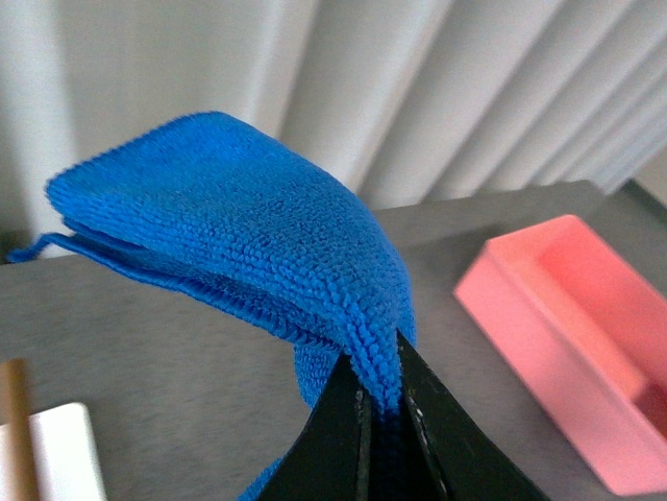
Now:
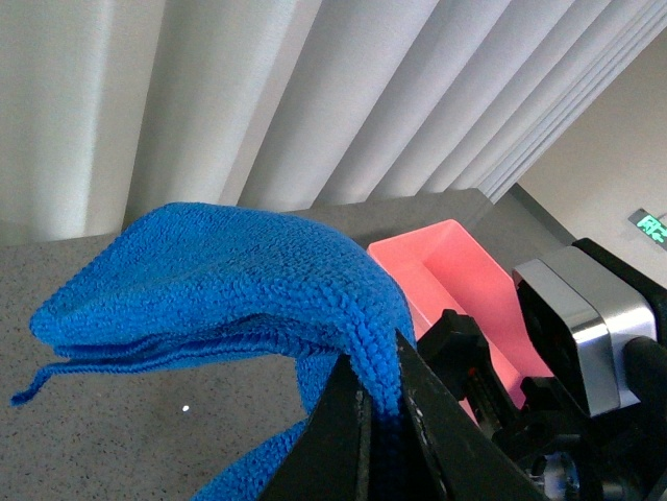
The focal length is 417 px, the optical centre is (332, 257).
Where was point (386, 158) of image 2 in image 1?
[498, 151]
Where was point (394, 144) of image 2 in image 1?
[508, 137]
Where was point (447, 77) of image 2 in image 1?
[572, 64]
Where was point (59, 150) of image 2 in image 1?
hidden
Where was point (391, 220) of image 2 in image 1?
[499, 215]
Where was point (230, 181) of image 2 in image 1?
[350, 178]
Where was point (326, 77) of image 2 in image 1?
[447, 73]
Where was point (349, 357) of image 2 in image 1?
on the gripper
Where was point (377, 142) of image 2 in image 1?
[491, 135]
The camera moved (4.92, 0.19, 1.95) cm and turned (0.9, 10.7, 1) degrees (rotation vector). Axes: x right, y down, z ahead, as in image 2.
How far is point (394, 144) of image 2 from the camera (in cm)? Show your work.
Match in image 1: (508, 137)
Lens distortion: small
Without the rotation = (508, 137) rotated by (-0.9, -10.7, -1) degrees = (420, 148)
Disparity in x = 420 - 394 = 26 px
Pixels from centre = 420 - 332 = 88 px
Depth = (focal length · move right - pixels from centre · move ahead) / disparity = (417 · 4.92 - 88 · 1.95) / 26 = (2051.64 - 171.6) / 26 = 1880.04 / 26 = 72.3 cm
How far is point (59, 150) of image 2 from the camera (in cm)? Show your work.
Match in image 1: hidden, so can't triangulate
Estimated depth ≈ 39.3 cm
